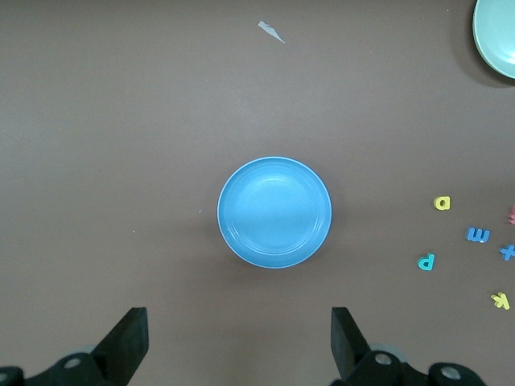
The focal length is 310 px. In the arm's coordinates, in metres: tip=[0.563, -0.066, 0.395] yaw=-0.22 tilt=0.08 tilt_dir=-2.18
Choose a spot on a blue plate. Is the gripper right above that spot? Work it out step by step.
Blue plate: pixel (274, 203)
Spot straight below the gripper: (261, 195)
Error right in the image ~ 0.024 m
Error up in the image ~ -0.014 m
Image right, in the arm's axes = (cos(yaw), sin(yaw)) = (cos(-0.22), sin(-0.22)) = (0.976, -0.218)
Image up, in the arm's axes = (-sin(yaw), cos(yaw)) = (0.218, 0.976)
Move = error right * image right + error up * image up = 0.024 * (0.976, -0.218) + (-0.014) * (0.218, 0.976) = (0.020, -0.019) m
Goal = tip + move = (0.563, -0.066) + (0.020, -0.019) = (0.583, -0.085) m
Distance to move = sqrt(0.020**2 + (-0.019)**2) = 0.028 m
Lined up (within 0.02 m)? 0.028 >= 0.02, so no
